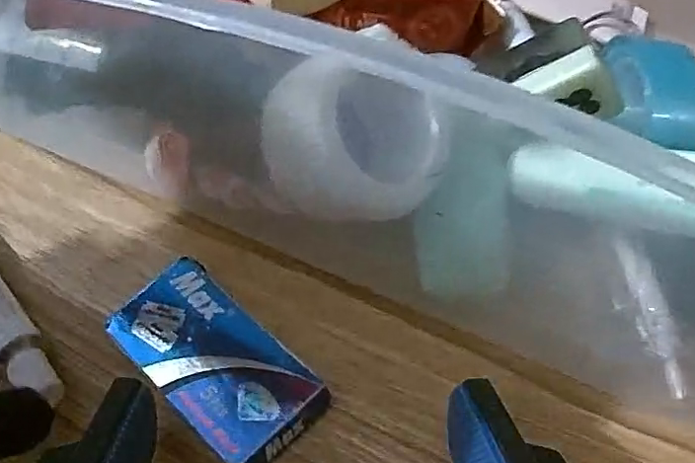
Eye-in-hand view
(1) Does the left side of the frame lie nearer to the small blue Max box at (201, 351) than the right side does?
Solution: Yes.
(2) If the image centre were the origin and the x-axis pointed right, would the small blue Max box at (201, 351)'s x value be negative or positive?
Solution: Negative.
